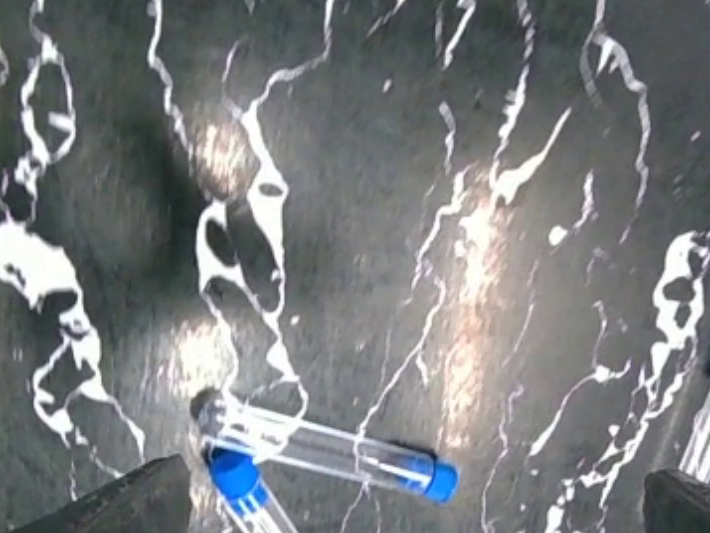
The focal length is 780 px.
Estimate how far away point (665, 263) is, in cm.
28.1
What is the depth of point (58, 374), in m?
0.201
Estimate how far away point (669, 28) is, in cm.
25.0
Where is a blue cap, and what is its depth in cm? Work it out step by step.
Location: (235, 476)
Endpoints: (223, 450), (246, 496)
Size in pixels = √((246 − 223)² + (496 − 450)²) = 51 px
Real size ≈ 1.5 cm
Depth = focal length × real size / size in pixels = 780 × 1.5 / 51 = 22.9 cm
